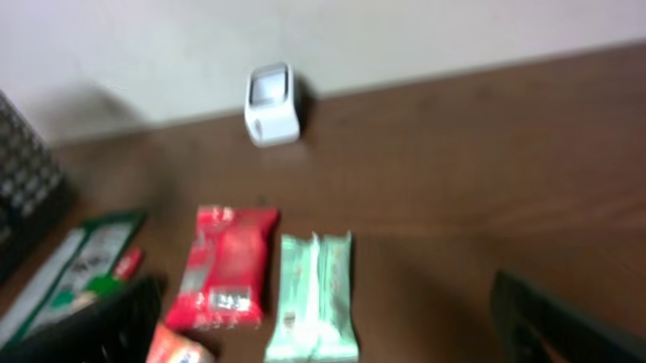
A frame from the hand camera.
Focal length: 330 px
How far is the pale green packet near (x=313, y=338) from the fingertips, broken down into sideways, up-down and forward-back in centimeters? No need to be exact. -> Left 1 cm, down 17 cm, forward 13 cm
